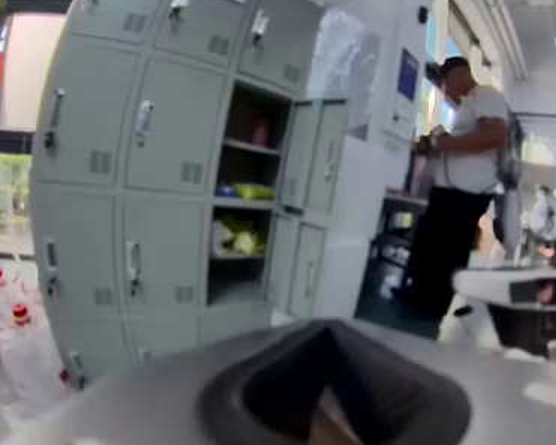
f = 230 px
Measured from the camera, is the lockers @ <131, 177> farther than pixel <234, 229>? (Y/N)
N.
How much farther from the viewer is pixel <170, 334> than pixel <239, 71> (centimeters)? Round it.
About 13 cm.
What margin of depth does pixel <412, 203> have over pixel <337, 249> (centimeters)? Round it.
About 46 cm.
Tell me the distance from the viewpoint to pixel <328, 179>. Report lengths in centimeters. Round it.
About 75 cm.
